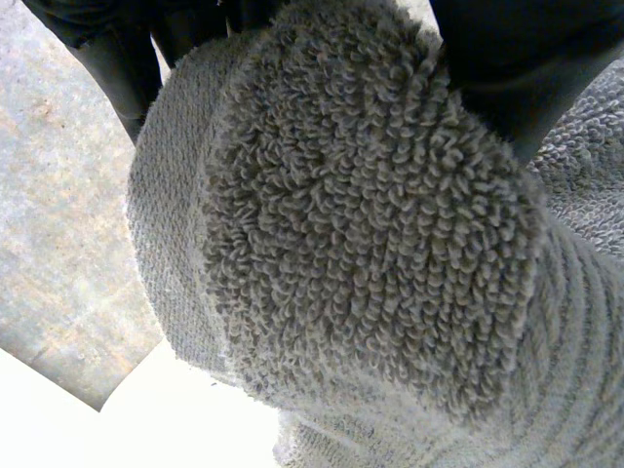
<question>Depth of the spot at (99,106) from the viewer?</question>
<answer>63.8 cm</answer>
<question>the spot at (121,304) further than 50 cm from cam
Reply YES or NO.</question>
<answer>YES</answer>
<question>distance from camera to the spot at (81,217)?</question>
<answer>64.5 cm</answer>
